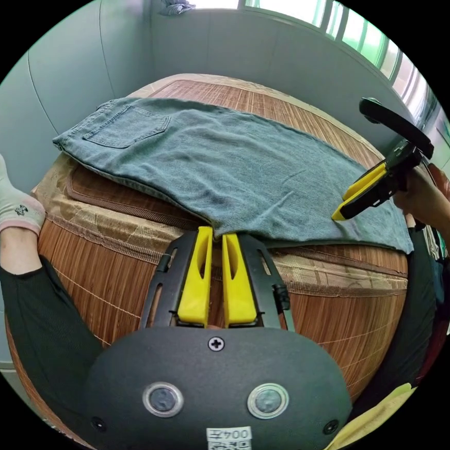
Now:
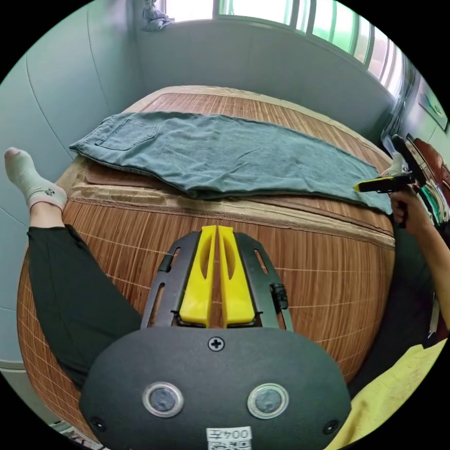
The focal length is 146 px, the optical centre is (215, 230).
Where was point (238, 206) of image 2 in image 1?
[286, 266]
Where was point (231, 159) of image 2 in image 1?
[274, 183]
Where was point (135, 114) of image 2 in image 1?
[141, 100]
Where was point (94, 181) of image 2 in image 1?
[76, 195]
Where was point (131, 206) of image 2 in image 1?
[127, 249]
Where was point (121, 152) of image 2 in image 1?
[116, 151]
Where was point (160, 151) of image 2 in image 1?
[173, 156]
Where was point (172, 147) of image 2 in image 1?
[190, 152]
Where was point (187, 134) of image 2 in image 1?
[211, 133]
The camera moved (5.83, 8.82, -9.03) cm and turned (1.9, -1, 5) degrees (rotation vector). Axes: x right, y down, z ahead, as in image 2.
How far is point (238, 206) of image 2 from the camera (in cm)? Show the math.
Same point in image 1: (286, 266)
Lens distortion: too large to triangulate
Estimated depth ≈ 26.4 cm
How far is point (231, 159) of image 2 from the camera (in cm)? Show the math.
Same point in image 1: (274, 183)
Lens distortion: too large to triangulate
Estimated depth ≈ 31.2 cm
